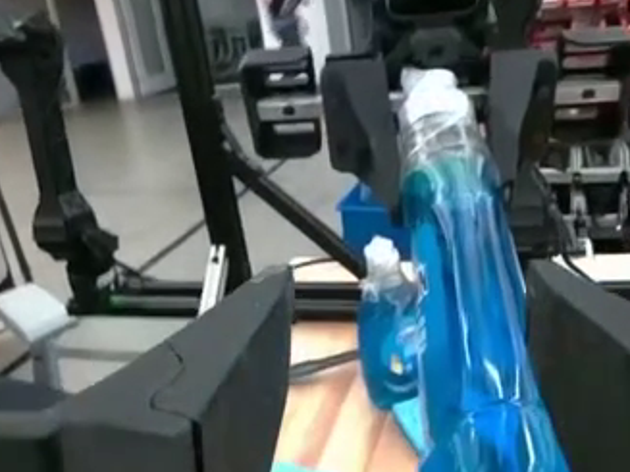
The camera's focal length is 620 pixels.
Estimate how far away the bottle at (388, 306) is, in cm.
61.3
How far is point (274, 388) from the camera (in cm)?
8.9
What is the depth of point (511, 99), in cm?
26.2
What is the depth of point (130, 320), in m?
0.90
